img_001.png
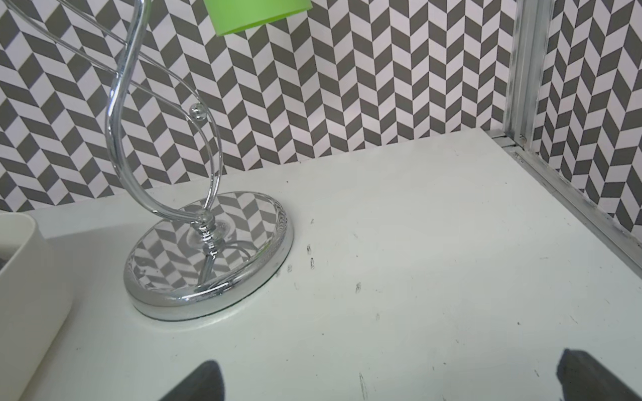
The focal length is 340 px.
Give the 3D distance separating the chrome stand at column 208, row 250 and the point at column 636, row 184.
~43.0 centimeters

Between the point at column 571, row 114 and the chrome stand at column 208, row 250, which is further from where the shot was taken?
It's the point at column 571, row 114.

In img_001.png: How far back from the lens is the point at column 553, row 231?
Depth: 30.3 centimeters.

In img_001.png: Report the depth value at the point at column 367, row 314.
It's 26.6 centimeters away.

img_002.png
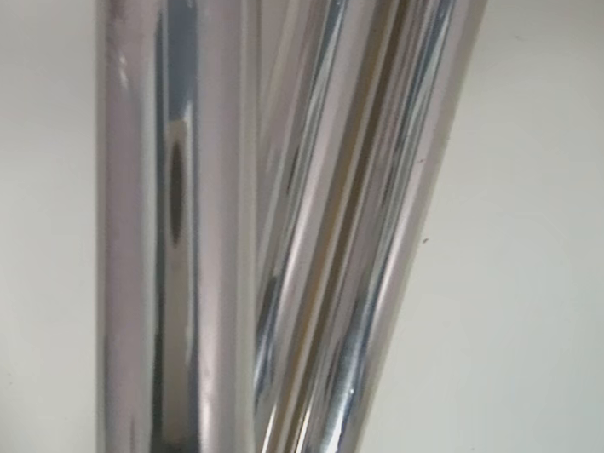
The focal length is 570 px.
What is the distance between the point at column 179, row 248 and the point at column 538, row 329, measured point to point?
About 17.4 centimeters apart.

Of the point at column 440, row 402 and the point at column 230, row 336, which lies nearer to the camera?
Should be the point at column 230, row 336.

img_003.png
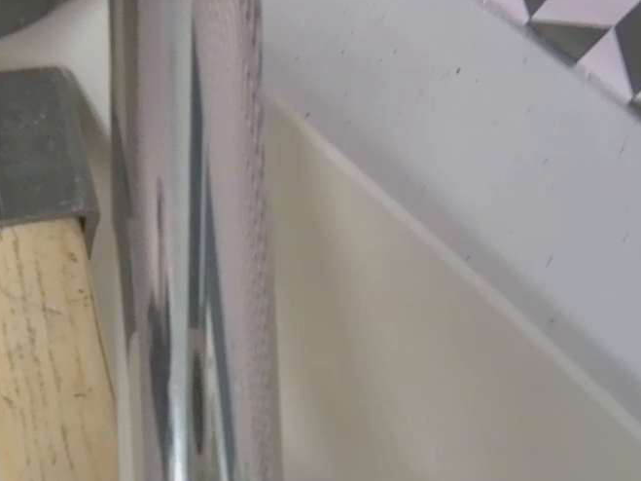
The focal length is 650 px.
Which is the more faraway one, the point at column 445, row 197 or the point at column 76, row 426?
The farther one is the point at column 445, row 197.

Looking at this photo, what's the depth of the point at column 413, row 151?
It's about 27.1 centimeters away.

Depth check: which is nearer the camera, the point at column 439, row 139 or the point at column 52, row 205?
The point at column 52, row 205.

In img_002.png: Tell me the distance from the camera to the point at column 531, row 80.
About 20.6 centimeters from the camera.

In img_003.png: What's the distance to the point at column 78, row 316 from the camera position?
That's 11.6 centimeters.

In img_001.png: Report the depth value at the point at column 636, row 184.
About 31.3 centimeters.

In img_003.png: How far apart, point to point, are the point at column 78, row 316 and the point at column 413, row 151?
approx 17.9 centimeters

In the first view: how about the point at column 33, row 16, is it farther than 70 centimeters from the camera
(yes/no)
No.

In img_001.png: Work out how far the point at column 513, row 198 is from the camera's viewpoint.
34.6 centimeters or so.

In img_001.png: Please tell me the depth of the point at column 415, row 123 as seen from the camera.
It's about 48.9 centimeters away.

